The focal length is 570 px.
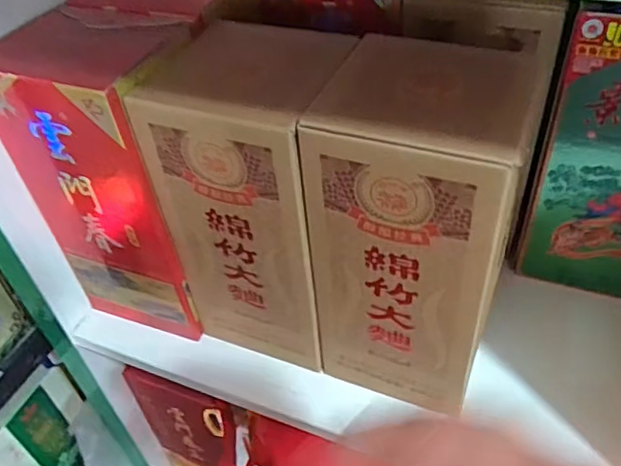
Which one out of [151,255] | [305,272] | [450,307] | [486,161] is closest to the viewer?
[486,161]

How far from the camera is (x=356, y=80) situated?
1.218 feet

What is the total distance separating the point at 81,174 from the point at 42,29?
0.385 ft

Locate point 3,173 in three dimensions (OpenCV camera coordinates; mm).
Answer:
(-253, -49, 470)

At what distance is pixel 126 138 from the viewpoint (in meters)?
0.395

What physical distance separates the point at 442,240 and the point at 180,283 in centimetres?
25.5

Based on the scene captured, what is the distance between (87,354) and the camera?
2.062 feet

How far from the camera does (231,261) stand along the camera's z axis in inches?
18.03

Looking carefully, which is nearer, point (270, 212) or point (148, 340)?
point (270, 212)

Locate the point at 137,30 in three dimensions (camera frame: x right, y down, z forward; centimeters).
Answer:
(-13.4, -15.7, 44.2)

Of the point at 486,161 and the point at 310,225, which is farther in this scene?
the point at 310,225

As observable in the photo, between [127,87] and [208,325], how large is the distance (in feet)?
0.830

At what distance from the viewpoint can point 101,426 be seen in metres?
0.716

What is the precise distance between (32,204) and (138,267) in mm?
110

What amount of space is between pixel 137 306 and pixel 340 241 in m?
0.264

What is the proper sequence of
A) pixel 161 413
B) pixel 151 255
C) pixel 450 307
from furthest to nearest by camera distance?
pixel 161 413, pixel 151 255, pixel 450 307

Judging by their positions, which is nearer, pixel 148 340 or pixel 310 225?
pixel 310 225

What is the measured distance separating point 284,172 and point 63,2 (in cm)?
26.8

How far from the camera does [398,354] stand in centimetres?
45.4

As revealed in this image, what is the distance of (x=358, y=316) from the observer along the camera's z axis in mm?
442

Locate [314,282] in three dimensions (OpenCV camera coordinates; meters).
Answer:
(0.003, 0.038, 0.436)

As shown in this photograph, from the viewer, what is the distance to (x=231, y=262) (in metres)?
0.459

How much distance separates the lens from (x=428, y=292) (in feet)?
1.279
